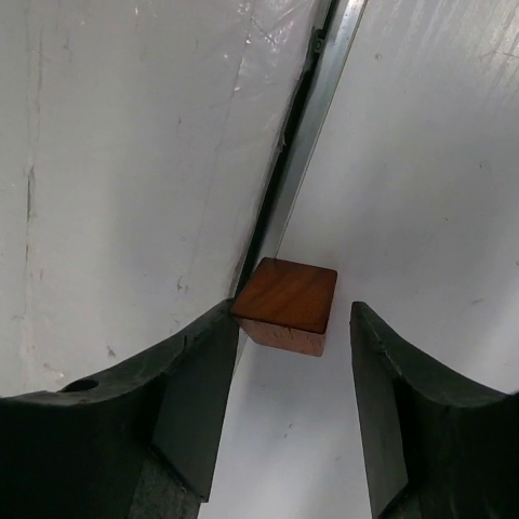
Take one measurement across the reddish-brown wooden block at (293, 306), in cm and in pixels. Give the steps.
Real size ≈ 3.0 cm
Endpoints: (239, 296), (329, 314)
Size in the image = √((329 − 239)² + (314 − 296)²) = 92 px
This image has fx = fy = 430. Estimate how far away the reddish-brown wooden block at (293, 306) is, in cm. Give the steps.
Distance = focal length × real size / size in the image = 430 × 3.0 / 92 = 14.0 cm
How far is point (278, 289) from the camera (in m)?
0.146
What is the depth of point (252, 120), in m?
0.141
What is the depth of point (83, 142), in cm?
15.4
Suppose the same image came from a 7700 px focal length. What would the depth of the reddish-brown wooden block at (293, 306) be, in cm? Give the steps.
Distance = focal length × real size / size in the image = 7700 × 3.0 / 92 = 251.1 cm
